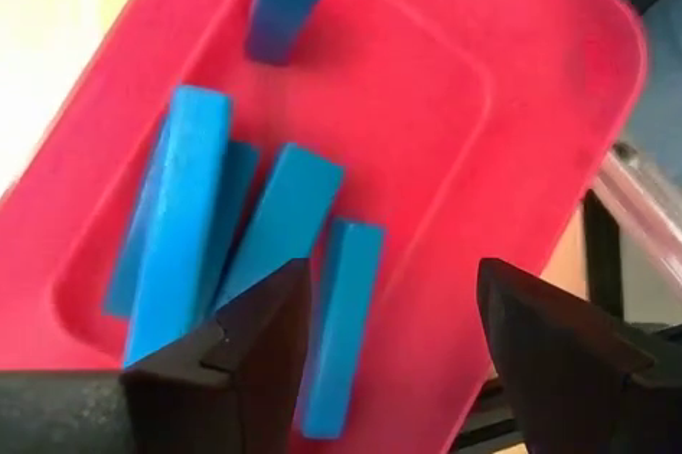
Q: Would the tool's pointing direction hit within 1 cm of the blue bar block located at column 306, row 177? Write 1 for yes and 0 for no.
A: 0
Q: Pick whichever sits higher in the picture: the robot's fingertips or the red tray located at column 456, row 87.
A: the red tray located at column 456, row 87
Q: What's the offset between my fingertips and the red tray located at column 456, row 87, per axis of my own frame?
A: right by 3.5 cm, up by 3.3 cm, forward by 10.2 cm
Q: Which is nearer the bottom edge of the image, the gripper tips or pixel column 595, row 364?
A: pixel column 595, row 364
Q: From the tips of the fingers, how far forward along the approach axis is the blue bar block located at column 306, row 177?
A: ~4.0 cm
